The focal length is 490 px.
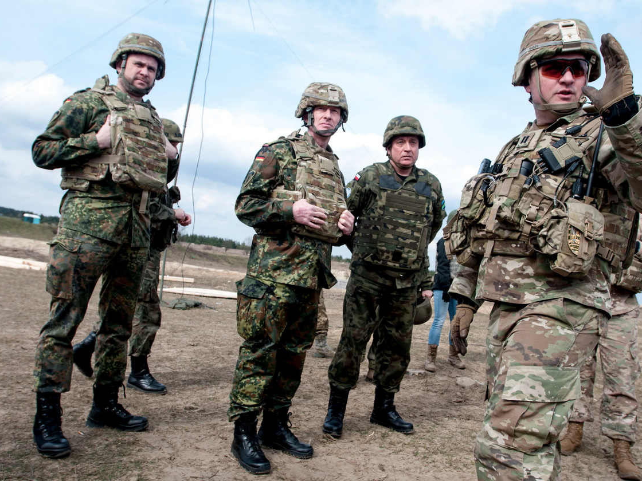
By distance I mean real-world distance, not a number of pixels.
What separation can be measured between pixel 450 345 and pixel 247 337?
5908 mm

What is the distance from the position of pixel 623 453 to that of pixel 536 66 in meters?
3.21

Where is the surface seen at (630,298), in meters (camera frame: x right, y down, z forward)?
(2.80, 0.53, 4.39)

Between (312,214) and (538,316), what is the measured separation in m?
1.59

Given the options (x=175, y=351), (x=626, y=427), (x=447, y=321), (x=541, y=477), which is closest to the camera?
(x=541, y=477)

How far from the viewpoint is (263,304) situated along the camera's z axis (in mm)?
3324

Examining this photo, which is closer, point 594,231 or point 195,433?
point 594,231

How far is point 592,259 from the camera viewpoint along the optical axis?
222 cm

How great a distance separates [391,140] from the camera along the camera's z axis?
4685 mm

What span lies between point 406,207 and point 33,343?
15.3ft

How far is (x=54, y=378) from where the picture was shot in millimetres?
3167

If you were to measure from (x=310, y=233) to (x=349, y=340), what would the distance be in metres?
1.21

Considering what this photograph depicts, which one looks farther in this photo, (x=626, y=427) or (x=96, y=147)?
(x=626, y=427)

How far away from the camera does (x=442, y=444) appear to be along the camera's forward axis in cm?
411

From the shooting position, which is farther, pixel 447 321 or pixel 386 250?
pixel 447 321

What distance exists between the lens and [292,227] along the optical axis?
3478mm

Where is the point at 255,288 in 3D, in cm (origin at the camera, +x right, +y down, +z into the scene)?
(-44, 33, 335)

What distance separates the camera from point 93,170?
3.41 meters

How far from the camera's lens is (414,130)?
4.52 m

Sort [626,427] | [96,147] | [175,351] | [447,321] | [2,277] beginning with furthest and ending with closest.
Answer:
[447,321] > [2,277] > [175,351] > [626,427] > [96,147]

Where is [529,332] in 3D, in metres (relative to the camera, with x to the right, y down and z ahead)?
(0.96, 0.42, 2.24)

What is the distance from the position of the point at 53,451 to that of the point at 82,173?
1802 millimetres

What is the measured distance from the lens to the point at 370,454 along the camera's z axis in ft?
12.3
